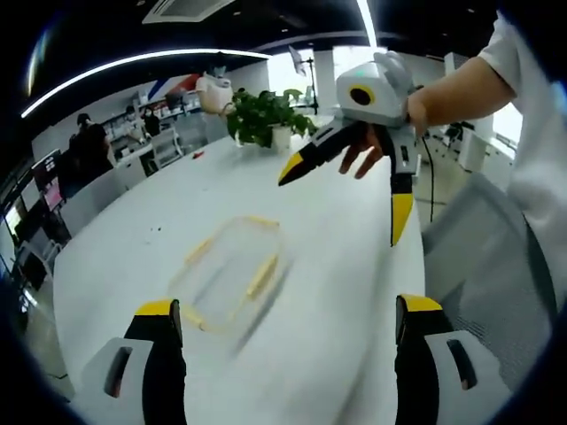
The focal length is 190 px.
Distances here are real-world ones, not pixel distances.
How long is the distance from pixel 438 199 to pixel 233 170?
2.17 m

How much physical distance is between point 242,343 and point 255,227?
0.24 metres

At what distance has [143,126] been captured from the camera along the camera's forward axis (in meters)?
2.96

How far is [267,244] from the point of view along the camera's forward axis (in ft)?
1.13

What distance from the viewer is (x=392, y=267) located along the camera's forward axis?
0.27 metres

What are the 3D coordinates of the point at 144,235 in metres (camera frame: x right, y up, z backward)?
(-0.393, -0.061, -0.402)

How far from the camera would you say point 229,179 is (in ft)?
1.99

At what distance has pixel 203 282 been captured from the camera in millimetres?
281

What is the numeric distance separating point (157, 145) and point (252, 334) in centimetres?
296.0

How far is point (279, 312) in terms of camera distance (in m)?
0.23

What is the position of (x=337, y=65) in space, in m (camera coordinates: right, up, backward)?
(1.439, 4.278, -4.055)

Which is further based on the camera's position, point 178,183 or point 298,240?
point 178,183

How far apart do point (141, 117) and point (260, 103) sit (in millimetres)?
4706

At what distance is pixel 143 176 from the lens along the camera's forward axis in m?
2.10

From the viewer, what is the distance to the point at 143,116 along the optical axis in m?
3.16

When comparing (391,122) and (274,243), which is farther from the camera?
(274,243)

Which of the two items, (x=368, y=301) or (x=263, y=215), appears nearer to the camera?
(x=368, y=301)

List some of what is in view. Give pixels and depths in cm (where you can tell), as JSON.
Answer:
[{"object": "container", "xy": [229, 270], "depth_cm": 30.0}, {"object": "grey mesh chair", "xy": [483, 257]}, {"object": "potted plant", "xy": [264, 117], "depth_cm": 63.3}]
